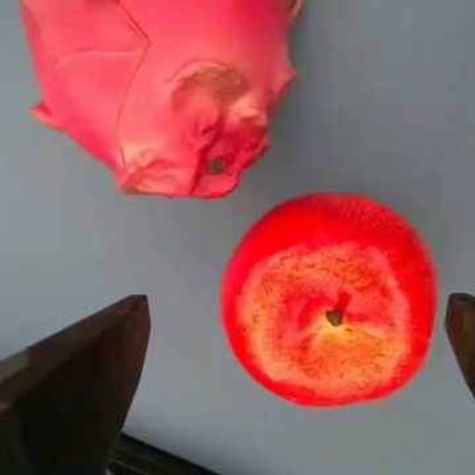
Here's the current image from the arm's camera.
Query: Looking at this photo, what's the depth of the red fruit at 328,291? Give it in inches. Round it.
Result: 5 in.
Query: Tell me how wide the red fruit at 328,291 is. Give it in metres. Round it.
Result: 0.07 m.
